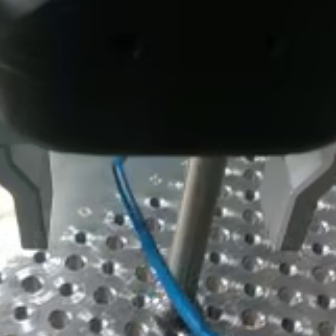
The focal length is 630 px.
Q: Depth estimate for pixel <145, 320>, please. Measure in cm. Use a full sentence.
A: Relative to the camera, pixel <145, 320> sits at a depth of 23.3 centimeters.
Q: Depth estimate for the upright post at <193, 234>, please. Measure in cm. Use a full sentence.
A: Relative to the camera, the upright post at <193, 234> sits at a depth of 20.8 centimeters.
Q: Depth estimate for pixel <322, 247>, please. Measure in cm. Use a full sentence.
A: Relative to the camera, pixel <322, 247> sits at a depth of 27.4 centimeters.
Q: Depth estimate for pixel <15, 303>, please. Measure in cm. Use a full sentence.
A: Relative to the camera, pixel <15, 303> sits at a depth of 23.2 centimeters.
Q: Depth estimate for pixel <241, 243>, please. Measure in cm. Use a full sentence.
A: Relative to the camera, pixel <241, 243> sits at a depth of 26.8 centimeters.
